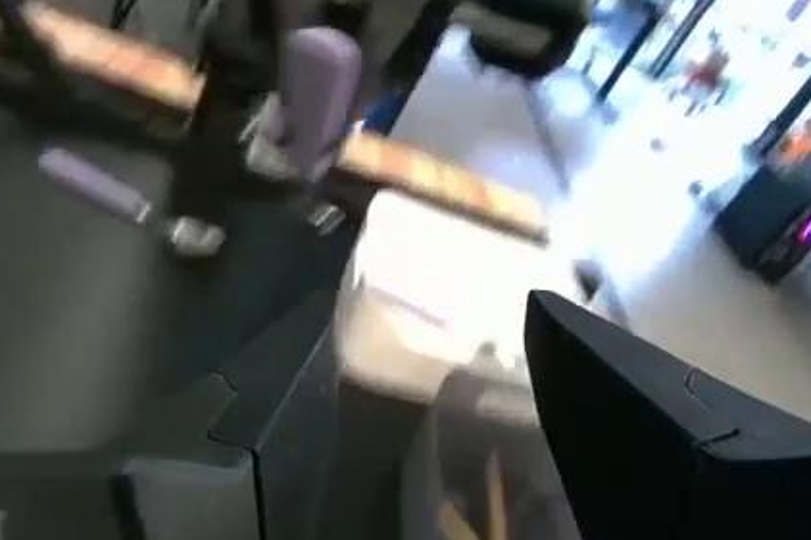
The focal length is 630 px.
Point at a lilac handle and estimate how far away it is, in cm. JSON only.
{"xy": [60, 164], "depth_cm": 51.3}
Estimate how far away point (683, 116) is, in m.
4.392
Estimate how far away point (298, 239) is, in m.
0.578
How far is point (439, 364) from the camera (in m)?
0.460
